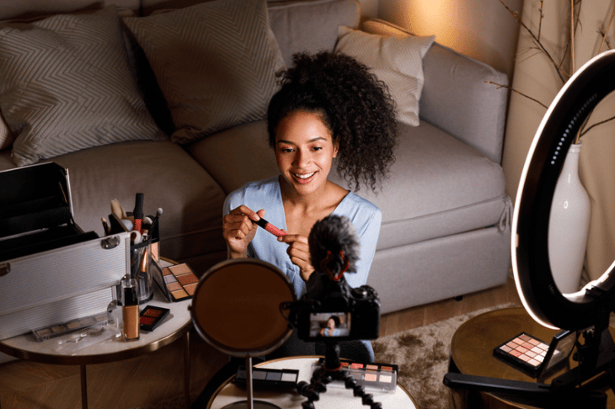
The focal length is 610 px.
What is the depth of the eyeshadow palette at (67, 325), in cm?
123.7
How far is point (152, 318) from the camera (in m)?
1.29
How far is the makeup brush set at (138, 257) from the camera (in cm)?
130.7
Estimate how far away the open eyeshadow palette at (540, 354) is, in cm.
123.1
